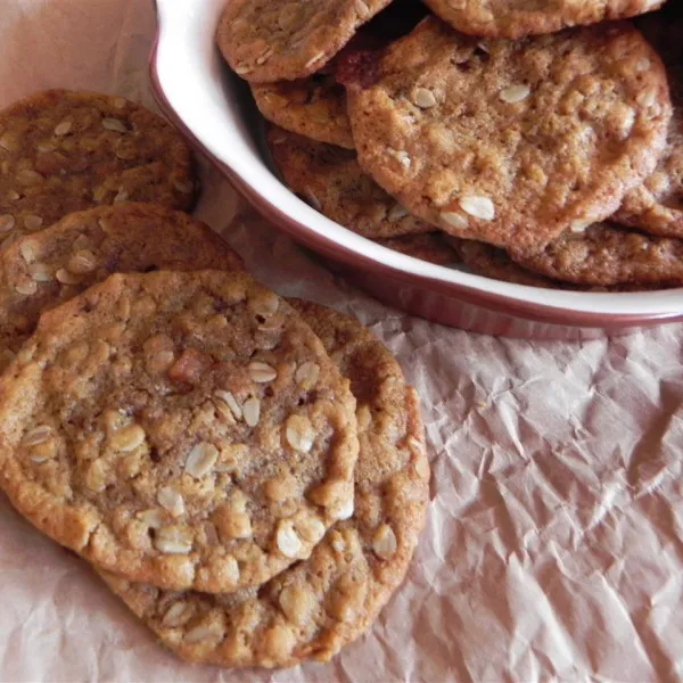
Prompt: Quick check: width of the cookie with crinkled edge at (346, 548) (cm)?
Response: 7.3 cm or so.

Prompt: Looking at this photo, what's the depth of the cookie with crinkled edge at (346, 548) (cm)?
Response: Roughly 26.2 cm.

